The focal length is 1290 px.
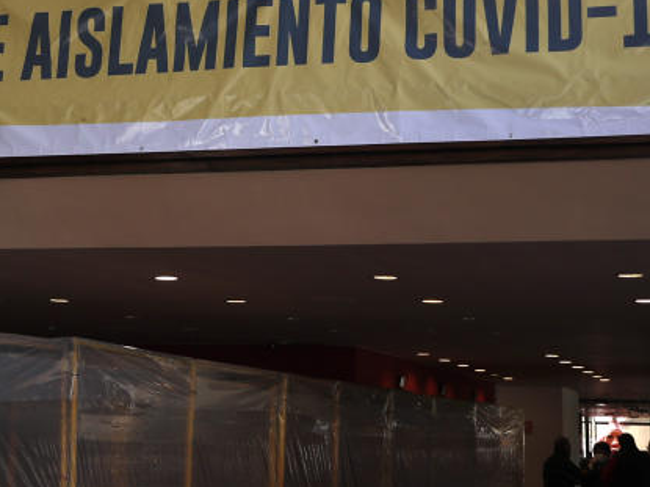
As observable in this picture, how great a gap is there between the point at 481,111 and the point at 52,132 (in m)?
2.61

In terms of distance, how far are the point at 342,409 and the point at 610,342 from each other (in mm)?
4610

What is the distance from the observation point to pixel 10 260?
8748mm

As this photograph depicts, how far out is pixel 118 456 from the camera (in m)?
7.53

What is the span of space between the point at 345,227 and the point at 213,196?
2.63ft

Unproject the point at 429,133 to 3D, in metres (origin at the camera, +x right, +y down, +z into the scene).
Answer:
(0.58, -0.62, 7.27)

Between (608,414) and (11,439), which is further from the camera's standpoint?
(608,414)

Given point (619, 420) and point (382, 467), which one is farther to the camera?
point (619, 420)

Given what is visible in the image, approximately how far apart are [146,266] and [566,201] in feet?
10.0

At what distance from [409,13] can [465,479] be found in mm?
9824

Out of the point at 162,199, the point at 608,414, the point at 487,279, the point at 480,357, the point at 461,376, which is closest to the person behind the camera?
the point at 162,199

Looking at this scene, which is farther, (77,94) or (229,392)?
(229,392)

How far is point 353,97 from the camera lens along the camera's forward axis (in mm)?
7376

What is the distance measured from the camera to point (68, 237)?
26.1 ft

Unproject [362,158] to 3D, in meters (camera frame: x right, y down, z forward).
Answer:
(0.21, -0.49, 7.41)

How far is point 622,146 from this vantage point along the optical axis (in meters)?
7.05

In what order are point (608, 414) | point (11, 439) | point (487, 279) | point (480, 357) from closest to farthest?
point (11, 439) → point (487, 279) → point (480, 357) → point (608, 414)

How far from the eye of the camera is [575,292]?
392 inches

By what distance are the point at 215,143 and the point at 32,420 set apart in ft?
6.37

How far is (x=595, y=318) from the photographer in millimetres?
12185

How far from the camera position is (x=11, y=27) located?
8037 mm

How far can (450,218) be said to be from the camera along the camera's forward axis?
24.0 feet

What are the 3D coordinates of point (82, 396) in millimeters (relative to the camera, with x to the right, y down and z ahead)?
(-1342, 848, 7115)
